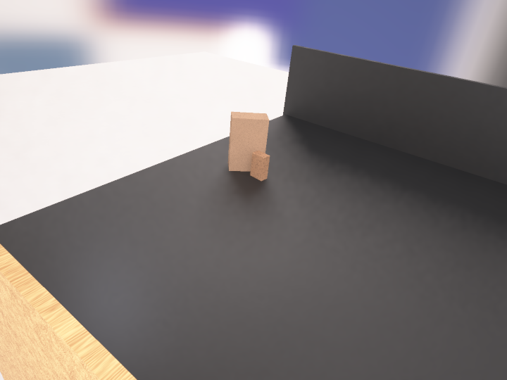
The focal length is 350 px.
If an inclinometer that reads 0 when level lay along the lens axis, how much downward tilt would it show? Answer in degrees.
Roughly 31 deg
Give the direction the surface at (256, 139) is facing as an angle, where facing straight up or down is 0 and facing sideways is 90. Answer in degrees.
Roughly 90 deg
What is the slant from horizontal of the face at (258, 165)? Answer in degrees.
Roughly 90 deg
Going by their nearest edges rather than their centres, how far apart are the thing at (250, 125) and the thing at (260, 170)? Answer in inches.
Roughly 0.3 in
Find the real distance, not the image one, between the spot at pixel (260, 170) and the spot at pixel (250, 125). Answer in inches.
Roughly 5.0 in
